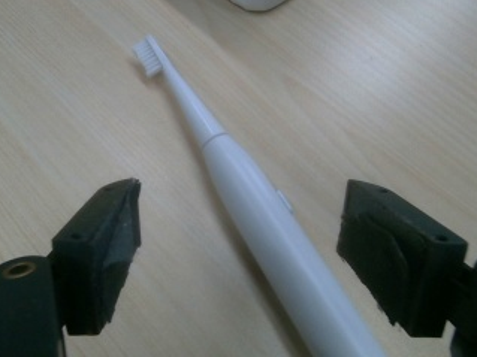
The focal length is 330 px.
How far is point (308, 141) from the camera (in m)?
0.19
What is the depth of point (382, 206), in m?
0.08
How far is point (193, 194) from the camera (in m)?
0.17
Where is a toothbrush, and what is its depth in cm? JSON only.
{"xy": [335, 332], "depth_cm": 12.5}
